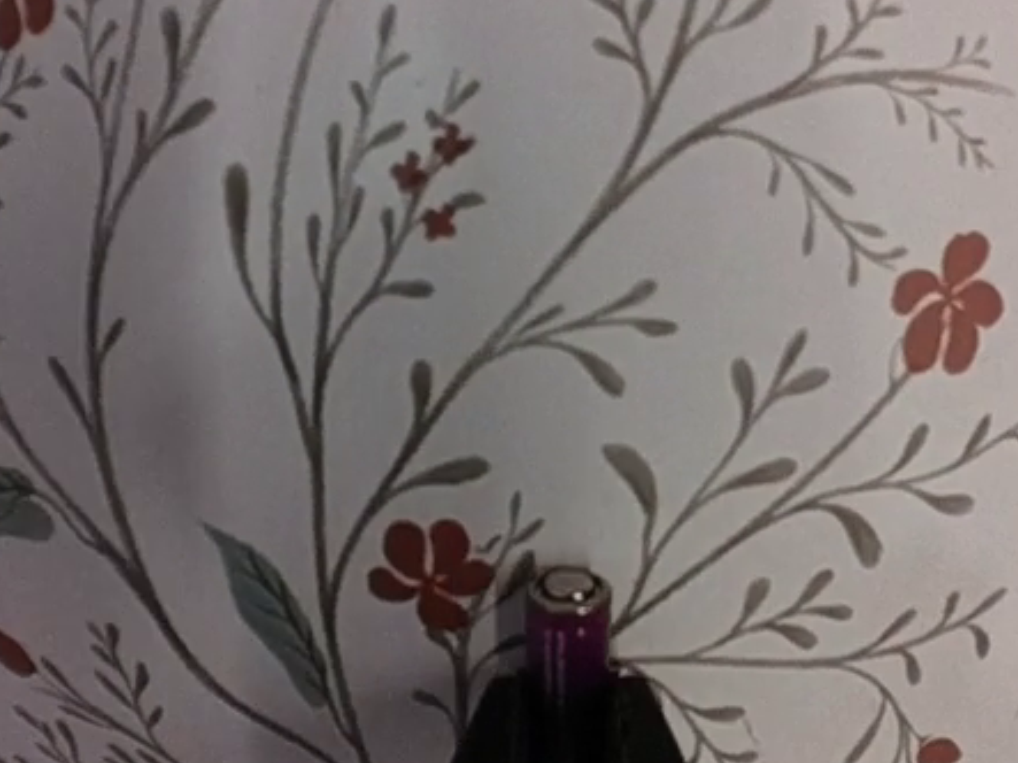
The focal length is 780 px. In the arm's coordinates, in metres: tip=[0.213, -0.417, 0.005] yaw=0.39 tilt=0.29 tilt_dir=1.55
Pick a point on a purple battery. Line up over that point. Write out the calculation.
Purple battery: at (568, 637)
Going straight down, the gripper lands at: (568, 713)
Error right in the picture ≈ -0.001 m
Error up in the picture ≈ 0.014 m
Picture right, in the arm's axes = (cos(yaw), sin(yaw)) = (cos(0.39), sin(0.39)) = (0.925, 0.380)
Picture up, in the arm's axes = (-sin(yaw), cos(yaw)) = (-0.380, 0.925)
Move = error right × picture right + error up × picture up = -0.001 × (0.925, 0.380) + 0.014 × (-0.380, 0.925) = (-0.006, 0.013) m
Target = tip + move = (0.213, -0.417) + (-0.006, 0.013) = (0.207, -0.404) m
Distance to move = √((-0.006)² + 0.013²) = 0.014 m
Already lined up (within 0.02 m)? 0.014 < 0.02, so yes
